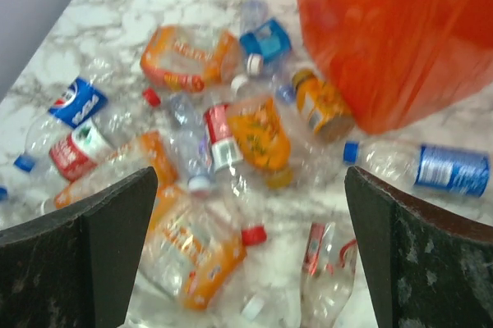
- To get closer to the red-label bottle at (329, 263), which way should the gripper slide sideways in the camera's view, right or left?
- Right
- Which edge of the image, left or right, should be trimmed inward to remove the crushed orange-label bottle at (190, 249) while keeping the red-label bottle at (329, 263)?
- Left
